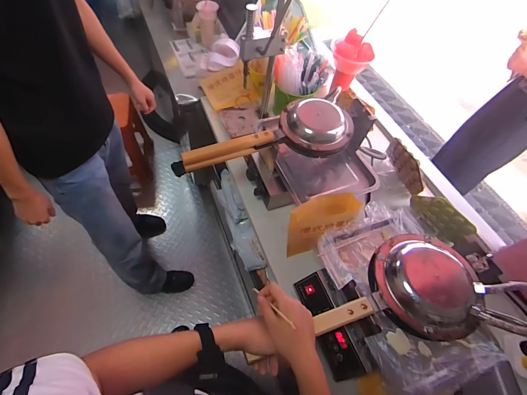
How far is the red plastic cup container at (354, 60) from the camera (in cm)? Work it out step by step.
Edges: (370, 44), (329, 92)
Actual span ≈ 22.7 cm
Span in pixels = √((370 − 329)² + (92 − 44)²) = 63 px
Focal length ≈ 300 px
Distance = focal length × actual span / span in pixels = 300 × 22.7 / 63 = 108.1 cm
